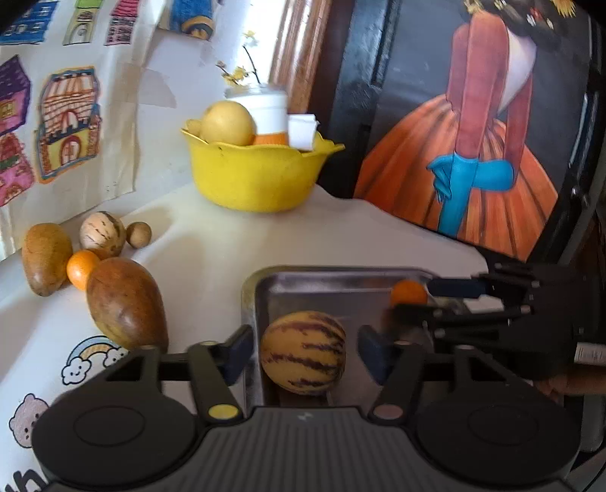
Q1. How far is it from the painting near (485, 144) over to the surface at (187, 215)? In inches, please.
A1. ~26.7 in

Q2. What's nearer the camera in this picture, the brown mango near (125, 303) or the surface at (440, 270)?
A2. The closer one is the brown mango near (125, 303).

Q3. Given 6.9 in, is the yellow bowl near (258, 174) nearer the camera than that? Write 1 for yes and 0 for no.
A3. 0

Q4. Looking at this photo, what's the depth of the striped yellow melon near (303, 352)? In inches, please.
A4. The camera is 5.5 in from the striped yellow melon near (303, 352).

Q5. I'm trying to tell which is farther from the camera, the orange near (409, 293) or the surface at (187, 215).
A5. The surface at (187, 215) lies farther out.

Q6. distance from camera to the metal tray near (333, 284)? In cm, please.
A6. That's 25.2 cm.

